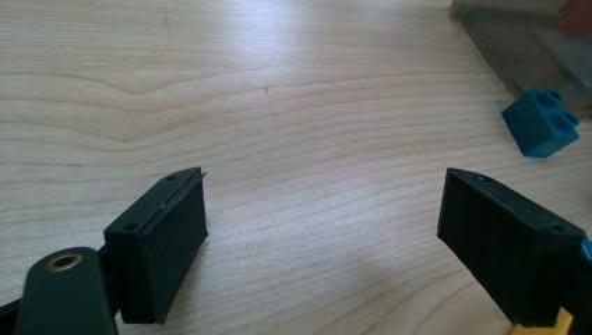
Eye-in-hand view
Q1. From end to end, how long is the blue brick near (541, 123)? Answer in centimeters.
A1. I'd put the blue brick near (541, 123) at 3.4 centimeters.

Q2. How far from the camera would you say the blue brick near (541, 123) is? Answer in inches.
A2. About 6.1 inches.

